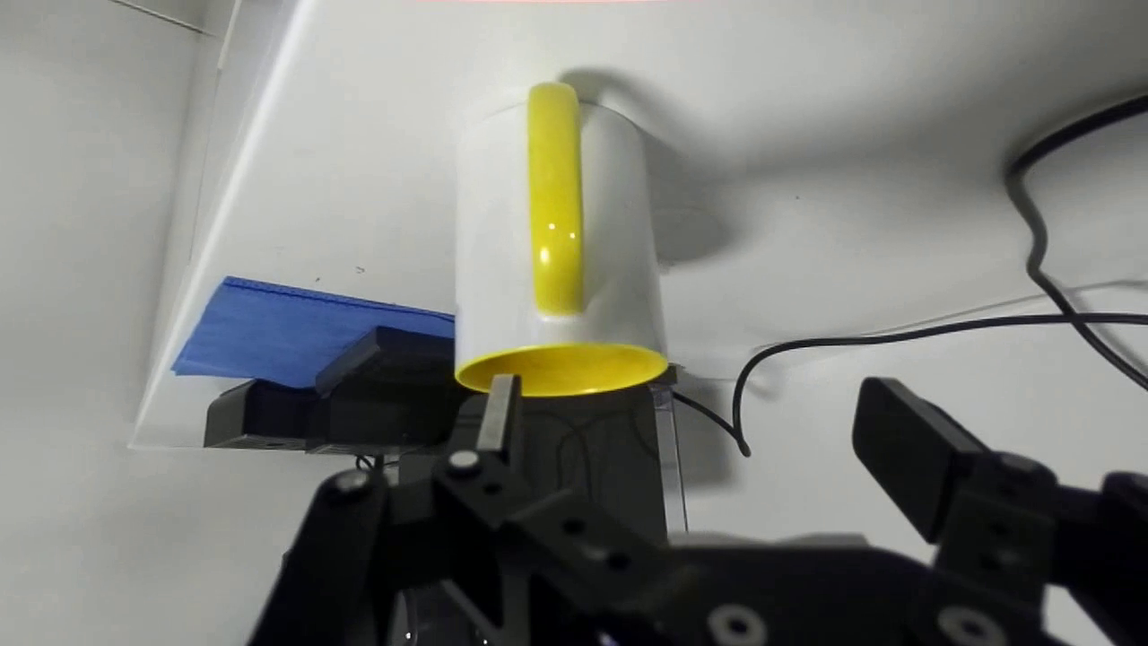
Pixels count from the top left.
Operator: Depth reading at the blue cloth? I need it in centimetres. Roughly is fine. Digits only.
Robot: 46
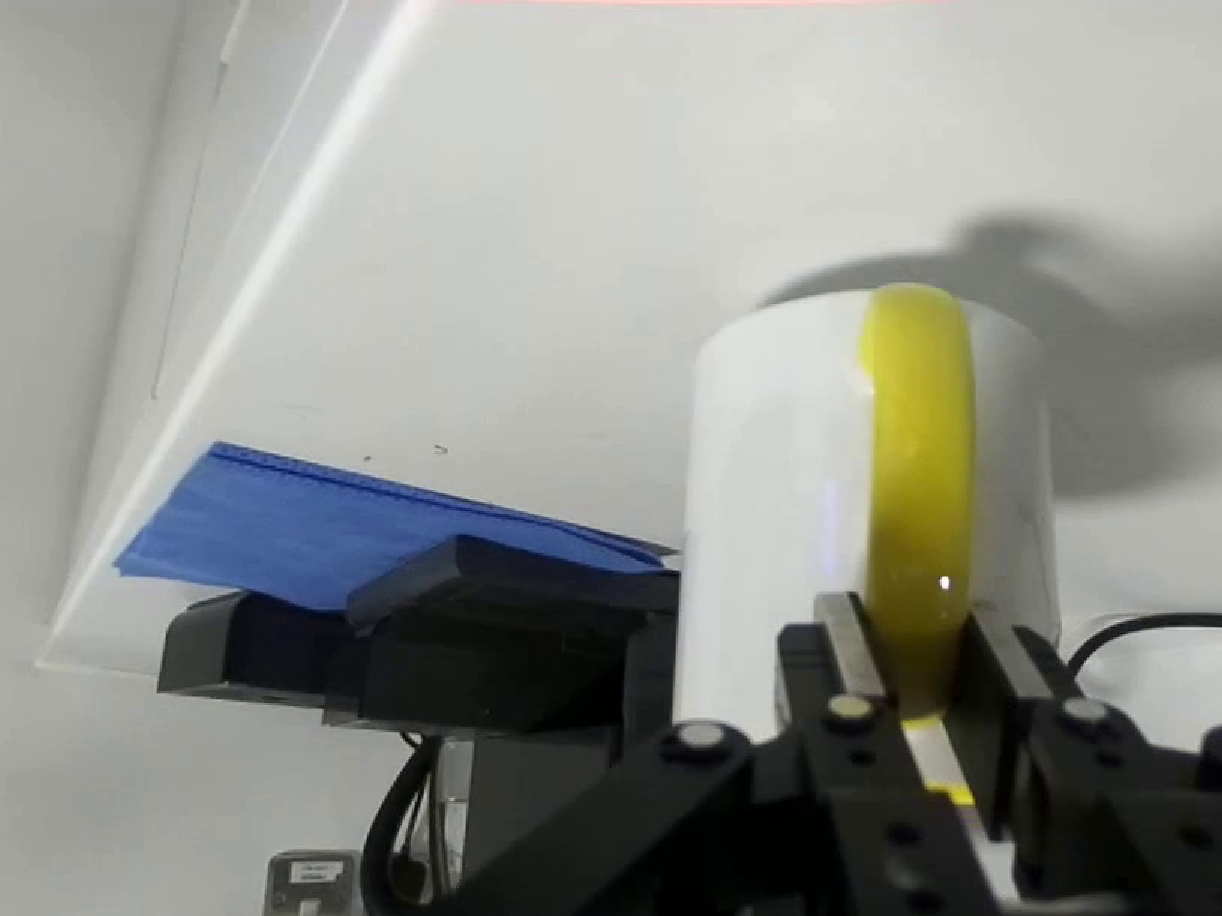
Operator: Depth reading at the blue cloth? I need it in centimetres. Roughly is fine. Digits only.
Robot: 45
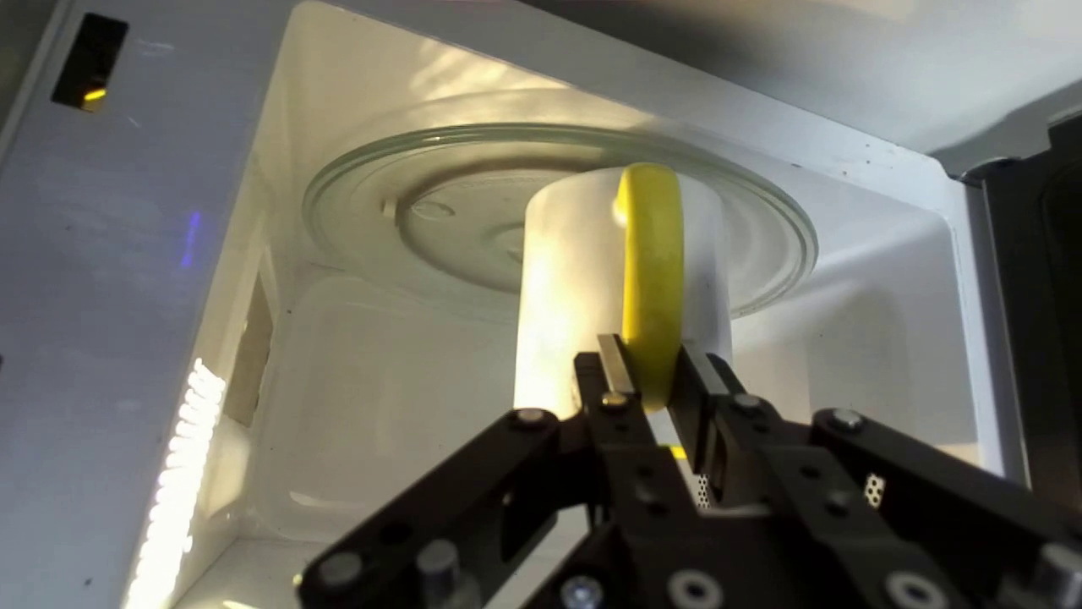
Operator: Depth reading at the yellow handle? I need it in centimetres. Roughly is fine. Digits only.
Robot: 17
